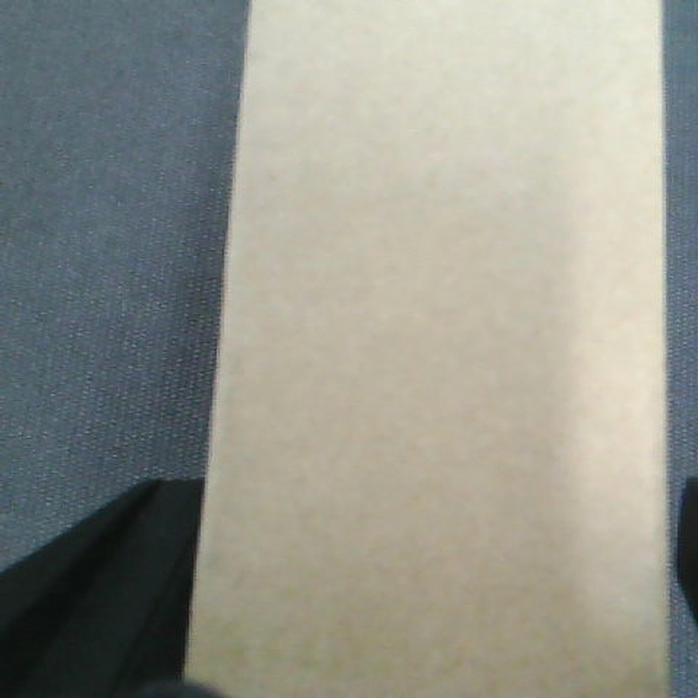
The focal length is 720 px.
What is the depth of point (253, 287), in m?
0.091
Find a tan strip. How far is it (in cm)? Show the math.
Location: (434, 522)
Edges: (221, 349), (662, 349)
Size in the image = 662 - 221 = 441 px
Actual size ≈ 5.4 cm
Depth = focal length * actual size / size in the image = 720 * 5.4 / 441 = 8.8 cm
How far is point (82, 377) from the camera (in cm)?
22.4
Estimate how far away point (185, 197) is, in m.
0.236
